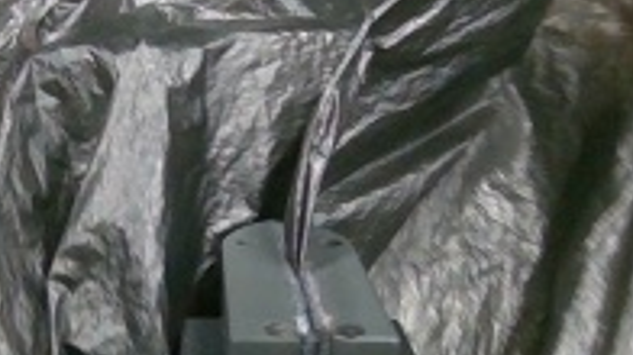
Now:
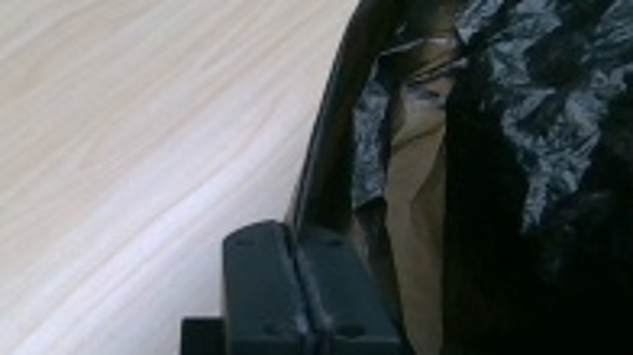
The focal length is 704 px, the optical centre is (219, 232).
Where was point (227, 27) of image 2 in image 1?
out of view
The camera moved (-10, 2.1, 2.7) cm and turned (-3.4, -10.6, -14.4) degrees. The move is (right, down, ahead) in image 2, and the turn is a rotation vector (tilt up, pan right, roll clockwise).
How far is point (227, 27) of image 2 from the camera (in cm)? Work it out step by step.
Same point in image 1: out of view, so can't triangulate
Estimated depth ≈ 43.0 cm
